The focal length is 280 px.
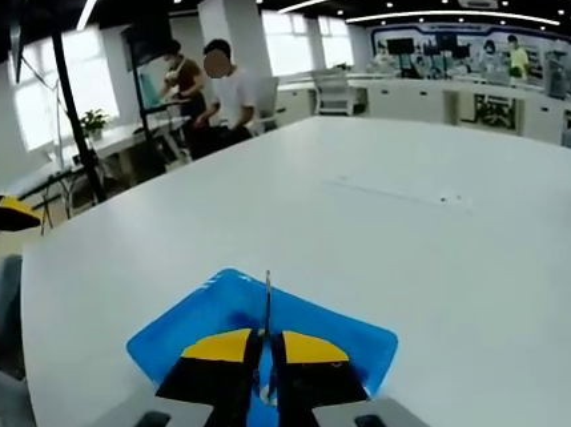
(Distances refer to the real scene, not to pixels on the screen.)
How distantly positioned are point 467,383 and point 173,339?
24.8 centimetres

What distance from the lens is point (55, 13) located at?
1.541ft

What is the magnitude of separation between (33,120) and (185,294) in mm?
4366

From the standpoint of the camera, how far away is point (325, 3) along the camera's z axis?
4.625 m

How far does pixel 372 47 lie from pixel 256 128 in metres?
5.799

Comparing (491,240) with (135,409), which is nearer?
(135,409)

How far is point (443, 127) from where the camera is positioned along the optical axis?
798 mm

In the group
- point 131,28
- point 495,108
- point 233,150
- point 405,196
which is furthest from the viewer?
point 495,108

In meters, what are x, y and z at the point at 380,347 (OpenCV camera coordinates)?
(0.065, 0.092, 0.169)

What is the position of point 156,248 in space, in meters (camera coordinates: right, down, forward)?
(-0.197, 0.056, 0.399)

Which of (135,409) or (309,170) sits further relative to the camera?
(309,170)

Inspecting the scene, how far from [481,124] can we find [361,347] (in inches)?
179.54

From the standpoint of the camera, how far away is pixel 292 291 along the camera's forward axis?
29.3cm

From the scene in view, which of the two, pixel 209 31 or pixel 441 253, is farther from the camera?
pixel 209 31

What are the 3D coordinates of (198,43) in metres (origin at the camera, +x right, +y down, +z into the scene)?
(-1.479, -2.985, 4.111)

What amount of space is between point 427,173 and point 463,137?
0.333 meters

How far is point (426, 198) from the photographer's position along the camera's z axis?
422 millimetres

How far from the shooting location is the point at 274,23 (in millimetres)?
4735

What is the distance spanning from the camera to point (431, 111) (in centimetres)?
212.0

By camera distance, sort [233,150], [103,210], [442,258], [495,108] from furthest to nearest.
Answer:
[495,108] > [233,150] > [103,210] > [442,258]

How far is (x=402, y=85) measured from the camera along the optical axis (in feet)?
7.214

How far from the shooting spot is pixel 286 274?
12.56 inches

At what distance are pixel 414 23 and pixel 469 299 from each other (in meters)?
6.990
